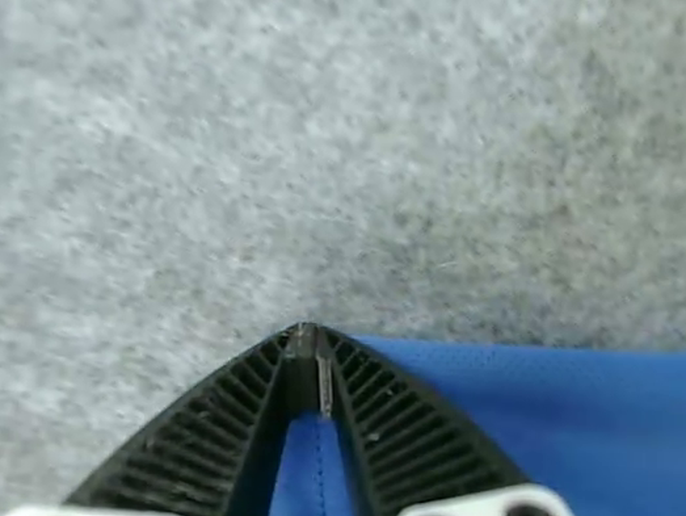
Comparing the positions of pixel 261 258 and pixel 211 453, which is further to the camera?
pixel 261 258

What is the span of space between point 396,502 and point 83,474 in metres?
0.085

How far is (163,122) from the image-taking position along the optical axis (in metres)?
0.113

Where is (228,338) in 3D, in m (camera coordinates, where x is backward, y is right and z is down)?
(-0.124, -0.024, 0.017)

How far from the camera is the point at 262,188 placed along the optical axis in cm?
11.6

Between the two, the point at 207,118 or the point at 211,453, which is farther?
the point at 207,118

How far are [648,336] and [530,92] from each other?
5.5 cm

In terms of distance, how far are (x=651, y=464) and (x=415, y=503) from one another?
6.4cm

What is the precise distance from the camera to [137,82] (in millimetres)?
111

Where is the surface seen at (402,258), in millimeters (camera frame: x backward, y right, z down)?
(-119, 12, 0)

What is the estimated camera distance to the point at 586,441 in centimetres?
11.9

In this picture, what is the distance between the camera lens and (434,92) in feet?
0.362

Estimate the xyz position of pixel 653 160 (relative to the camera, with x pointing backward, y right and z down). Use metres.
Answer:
(-0.113, 0.059, -0.018)

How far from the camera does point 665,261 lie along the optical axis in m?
0.118

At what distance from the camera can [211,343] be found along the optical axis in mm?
125

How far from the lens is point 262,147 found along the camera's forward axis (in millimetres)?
114

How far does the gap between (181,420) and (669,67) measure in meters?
0.105

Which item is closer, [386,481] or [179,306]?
[386,481]

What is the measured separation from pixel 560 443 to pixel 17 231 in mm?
115

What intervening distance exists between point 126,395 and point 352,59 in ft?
0.273

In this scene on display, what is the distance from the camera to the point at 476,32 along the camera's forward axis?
107 millimetres
